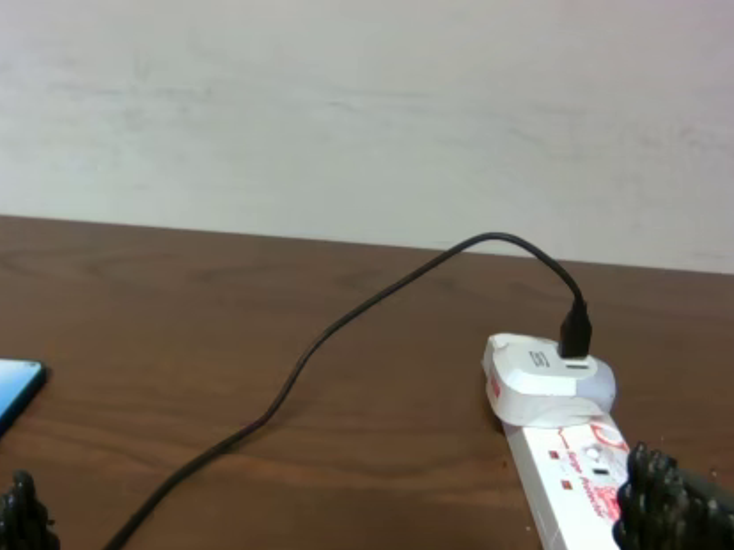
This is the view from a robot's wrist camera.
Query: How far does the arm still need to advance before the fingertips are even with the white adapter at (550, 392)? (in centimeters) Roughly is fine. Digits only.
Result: 21
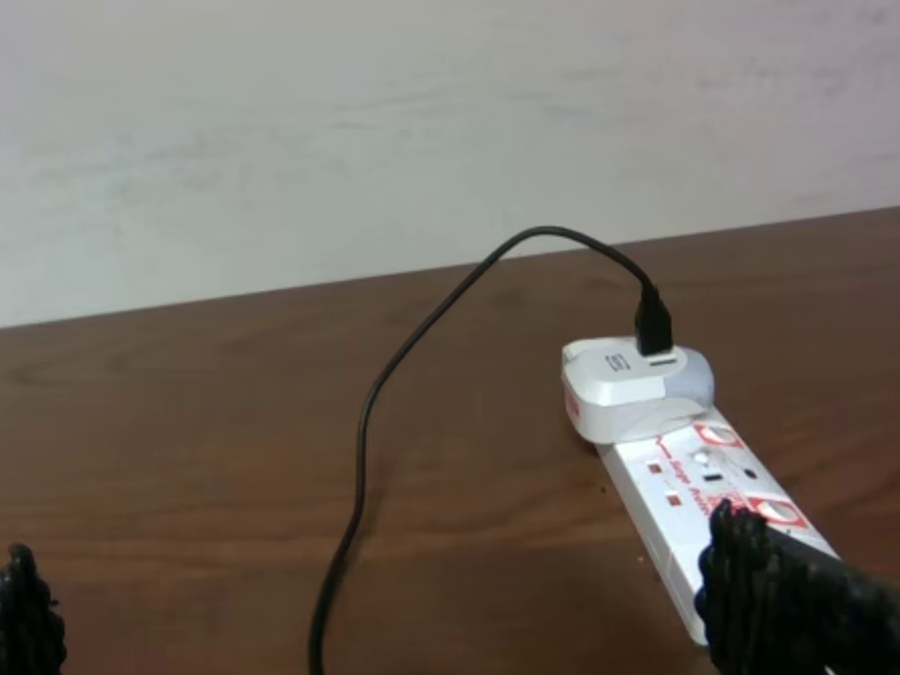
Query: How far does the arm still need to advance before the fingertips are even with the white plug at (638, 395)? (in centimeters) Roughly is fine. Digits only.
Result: 21
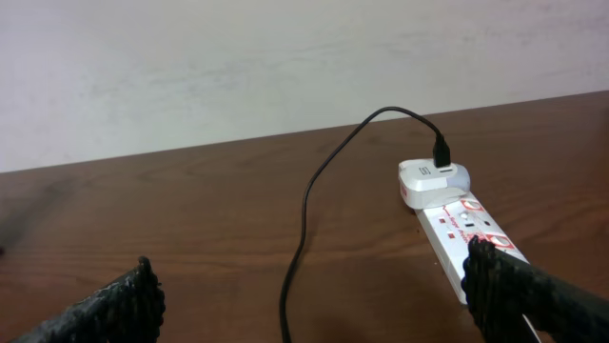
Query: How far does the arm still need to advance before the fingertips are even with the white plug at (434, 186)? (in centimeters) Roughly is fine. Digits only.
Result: 21
